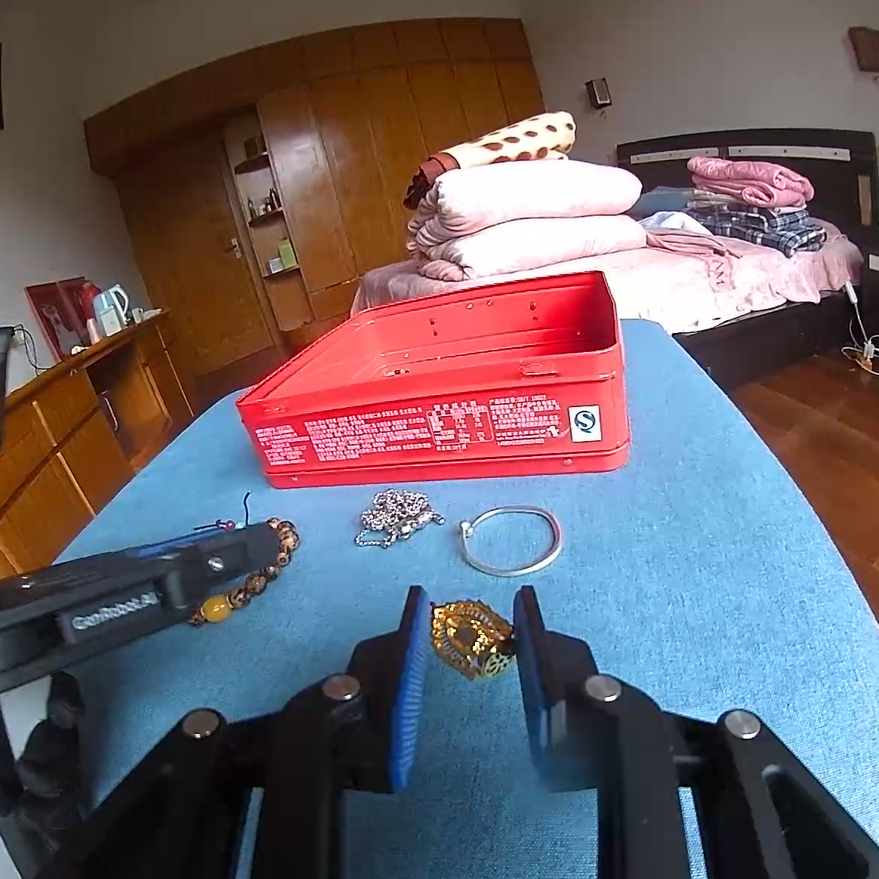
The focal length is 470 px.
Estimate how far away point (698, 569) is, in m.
0.174
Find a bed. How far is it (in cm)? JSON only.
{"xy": [690, 269], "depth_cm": 108.6}
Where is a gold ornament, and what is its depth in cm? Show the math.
Pixel: (471, 640)
Edges: (472, 599), (472, 680)
Size in the image = 680 − 599 = 81 px
True size ≈ 2.1 cm
Distance from the camera = focal length × true size / size in the image = 470 × 2.1 / 81 = 12.2 cm
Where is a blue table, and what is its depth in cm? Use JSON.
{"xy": [698, 561], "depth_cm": 17.7}
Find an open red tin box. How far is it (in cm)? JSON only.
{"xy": [448, 425], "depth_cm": 25.0}
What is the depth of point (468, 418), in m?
0.245
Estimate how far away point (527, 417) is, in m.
0.237
